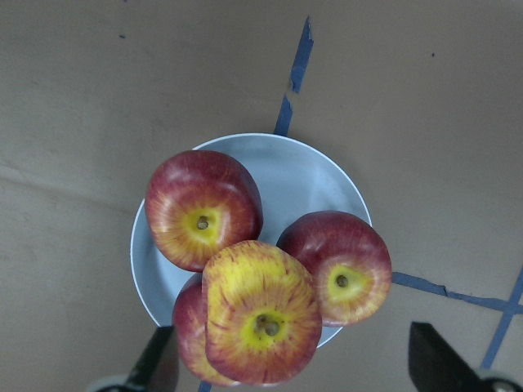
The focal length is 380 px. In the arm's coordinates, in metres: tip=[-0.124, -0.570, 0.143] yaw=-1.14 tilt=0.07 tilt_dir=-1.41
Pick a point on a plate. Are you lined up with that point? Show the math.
Plate: at (298, 180)
Going straight down, the gripper lands at: (286, 315)
Offset right in the picture ~ 0.025 m
Offset up in the picture ~ 0.055 m
Picture right, in the arm's axes = (cos(yaw), sin(yaw)) = (cos(-1.14), sin(-1.14)) = (0.418, -0.909)
Picture up, in the arm's axes = (-sin(yaw), cos(yaw)) = (0.909, 0.418)
Move = offset right * picture right + offset up * picture up = 0.025 * (0.418, -0.909) + 0.055 * (0.909, 0.418) = (0.060, 0.000) m
New position = tip + move = (-0.124, -0.570) + (0.060, 0.000) = (-0.064, -0.570) m
Distance to move = sqrt(0.060**2 + 0.000**2) = 0.060 m
Lined up (within 0.02 m)? 0.060 >= 0.02, so no
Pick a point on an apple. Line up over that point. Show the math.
Apple: at (346, 256)
Going straight down, the gripper lands at: (286, 315)
Offset right in the picture ~ 0.044 m
Offset up in the picture ~ 0.010 m
Picture right, in the arm's axes = (cos(yaw), sin(yaw)) = (cos(-1.14), sin(-1.14)) = (0.418, -0.909)
Picture up, in the arm's axes = (-sin(yaw), cos(yaw)) = (0.909, 0.418)
Move = offset right * picture right + offset up * picture up = 0.044 * (0.418, -0.909) + 0.010 * (0.909, 0.418) = (0.027, -0.036) m
New position = tip + move = (-0.124, -0.570) + (0.027, -0.036) = (-0.097, -0.606) m
Distance to move = sqrt(0.027**2 + (-0.036)**2) = 0.045 m
Lined up before moving (within 0.02 m)? 0.045 >= 0.02, so no
